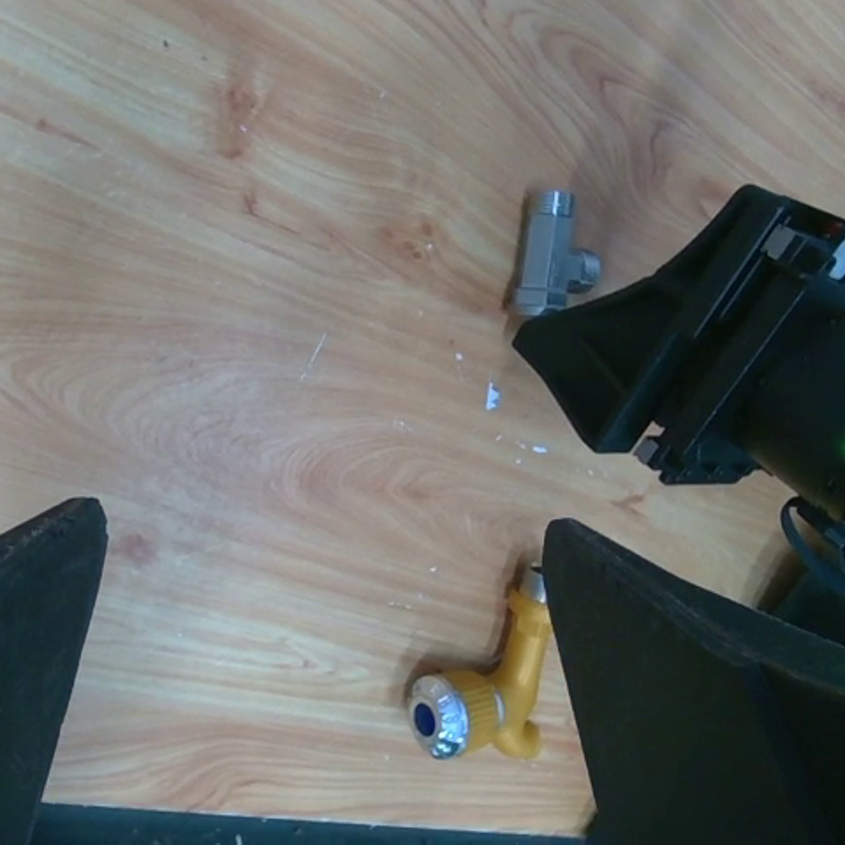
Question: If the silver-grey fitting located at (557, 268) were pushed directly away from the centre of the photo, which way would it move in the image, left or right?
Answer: Right

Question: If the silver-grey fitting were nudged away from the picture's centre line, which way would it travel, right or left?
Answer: Right

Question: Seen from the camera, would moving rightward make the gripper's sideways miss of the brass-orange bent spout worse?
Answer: No

